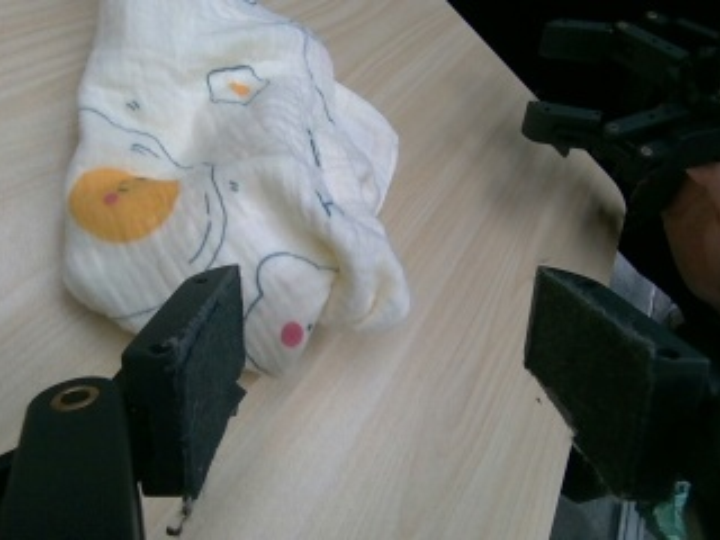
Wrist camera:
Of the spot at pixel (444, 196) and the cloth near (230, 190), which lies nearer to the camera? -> the cloth near (230, 190)
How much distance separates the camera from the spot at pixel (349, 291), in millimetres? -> approximately 171 millimetres
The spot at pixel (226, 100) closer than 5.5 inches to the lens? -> no
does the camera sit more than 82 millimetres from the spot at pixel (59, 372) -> yes
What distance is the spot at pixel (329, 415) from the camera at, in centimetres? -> approximately 19.4 centimetres
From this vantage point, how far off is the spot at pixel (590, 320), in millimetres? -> approximately 82 millimetres
